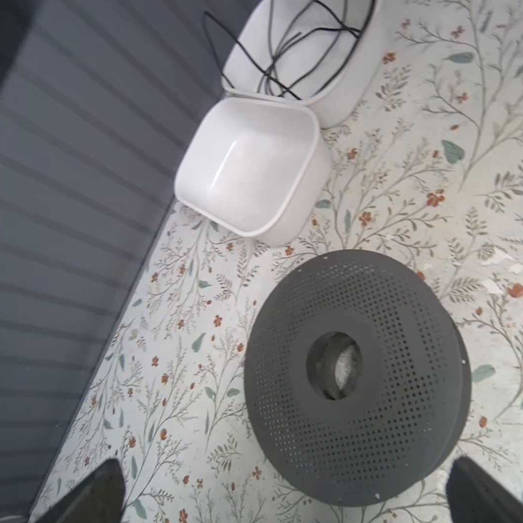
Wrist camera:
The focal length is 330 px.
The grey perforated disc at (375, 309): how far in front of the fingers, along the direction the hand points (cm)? About 17.9 cm.
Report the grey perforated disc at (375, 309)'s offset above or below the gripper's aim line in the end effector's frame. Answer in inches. The gripper should go 2.0 in down.
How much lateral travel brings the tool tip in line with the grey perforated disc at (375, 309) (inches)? Close to 3.1 in right.
